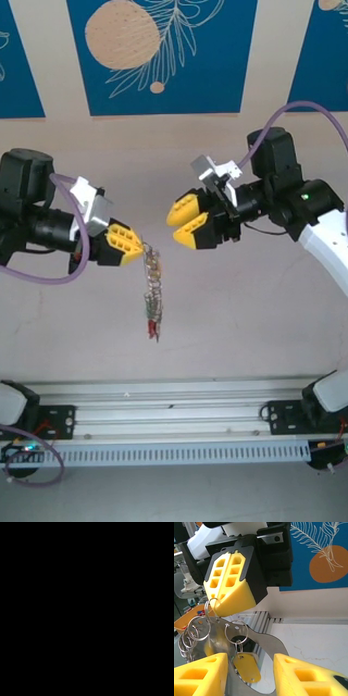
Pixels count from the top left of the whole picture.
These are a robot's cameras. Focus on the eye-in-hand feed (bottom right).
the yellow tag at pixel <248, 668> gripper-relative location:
Left 0.2 cm / down 4.8 cm / forward 3.4 cm
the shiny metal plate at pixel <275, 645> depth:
13.7 cm
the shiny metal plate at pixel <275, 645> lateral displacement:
Right 2.4 cm
